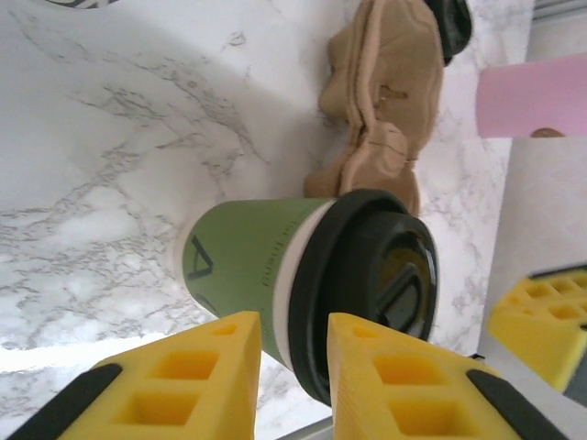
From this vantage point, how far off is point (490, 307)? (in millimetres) Roughly 713 mm
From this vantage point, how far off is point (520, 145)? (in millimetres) Roughly 720 mm
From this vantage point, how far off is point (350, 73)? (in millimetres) Roughly 227 mm
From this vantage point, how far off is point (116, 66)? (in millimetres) Roughly 170 mm
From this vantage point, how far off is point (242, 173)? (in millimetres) Roughly 231 mm
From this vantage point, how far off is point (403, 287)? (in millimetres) Roughly 139 mm
